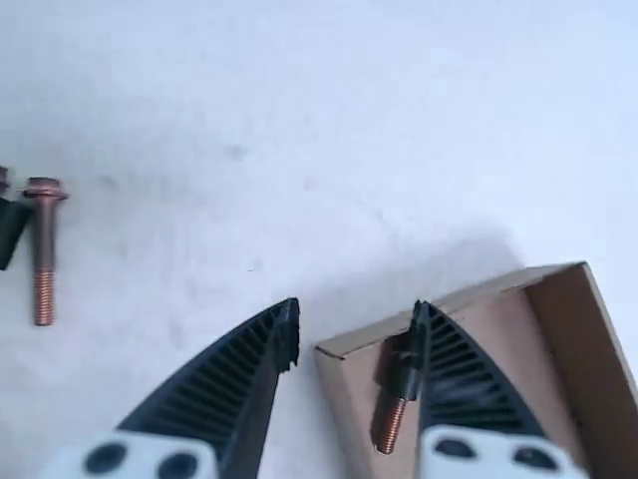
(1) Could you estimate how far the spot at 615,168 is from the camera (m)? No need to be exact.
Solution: Looks like 0.31 m.
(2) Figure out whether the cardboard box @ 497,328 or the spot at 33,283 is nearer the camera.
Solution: Should be the spot at 33,283.
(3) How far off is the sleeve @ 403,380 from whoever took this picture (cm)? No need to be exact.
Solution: 25 cm from the camera.
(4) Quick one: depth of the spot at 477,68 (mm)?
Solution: That's 291 mm.
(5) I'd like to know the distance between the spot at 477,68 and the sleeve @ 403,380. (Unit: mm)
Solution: About 201 mm.
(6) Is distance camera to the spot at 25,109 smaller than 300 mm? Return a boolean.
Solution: true
